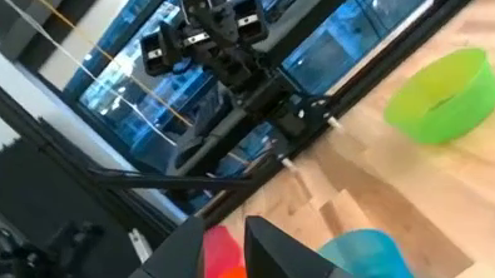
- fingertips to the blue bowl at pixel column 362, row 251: 291 millimetres
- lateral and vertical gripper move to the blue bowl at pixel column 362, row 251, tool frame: right 140 millimetres, down 141 millimetres
